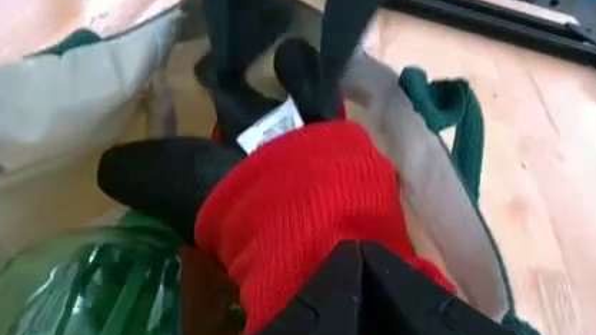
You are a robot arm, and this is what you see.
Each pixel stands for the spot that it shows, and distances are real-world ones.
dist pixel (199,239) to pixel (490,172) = 304 millimetres
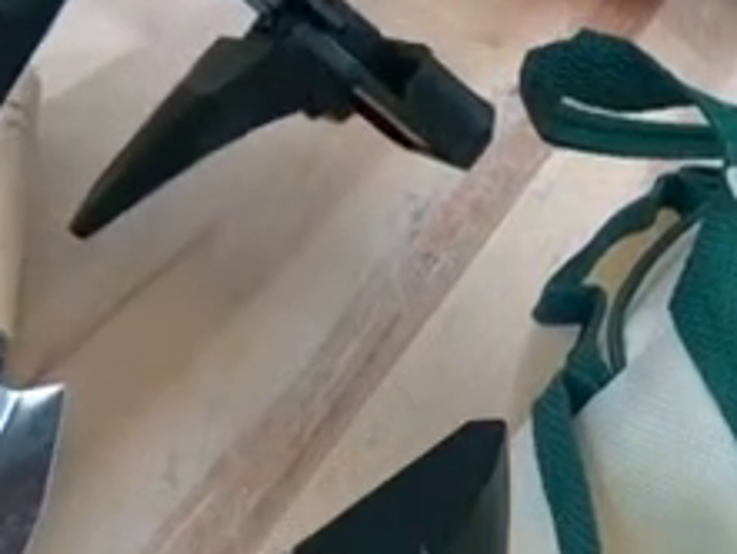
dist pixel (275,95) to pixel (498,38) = 196 millimetres
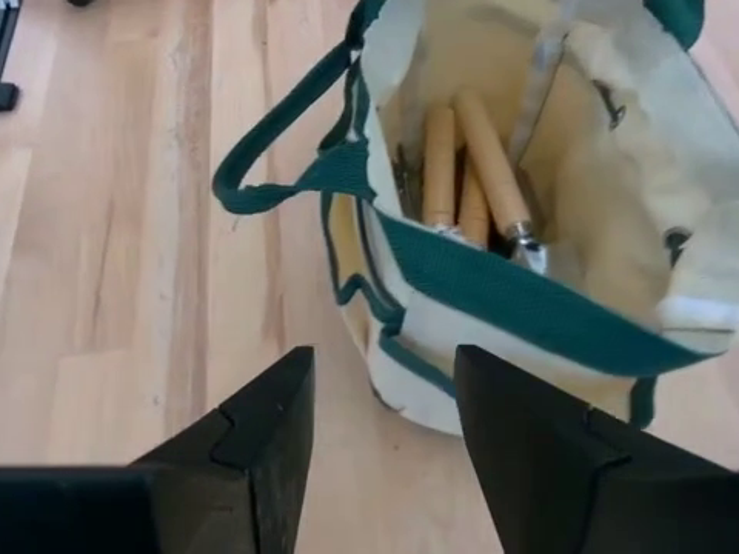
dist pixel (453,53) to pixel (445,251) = 171 millimetres
